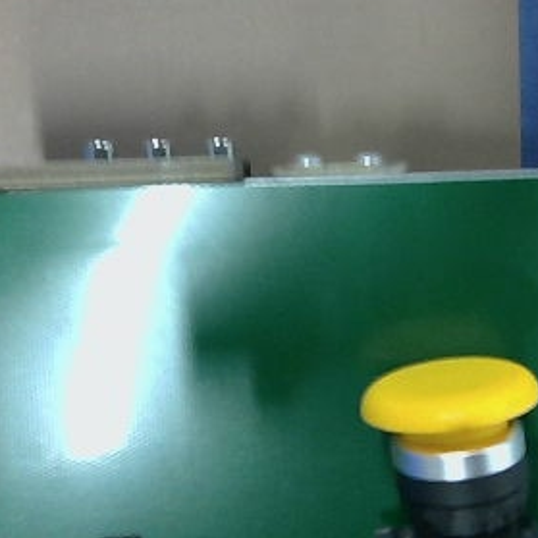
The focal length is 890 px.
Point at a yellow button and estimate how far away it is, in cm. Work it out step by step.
Position in the image: (456, 403)
Edge pixels: (361, 403), (537, 403)
Size in pixels = 537 - 361 = 176 px
Actual size ≈ 4.2 cm
Distance from the camera = focal length × actual size / size in pixels = 890 × 4.2 / 176 = 21.2 cm
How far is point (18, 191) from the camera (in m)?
0.207
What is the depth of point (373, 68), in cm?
27.8
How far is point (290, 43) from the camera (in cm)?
27.6
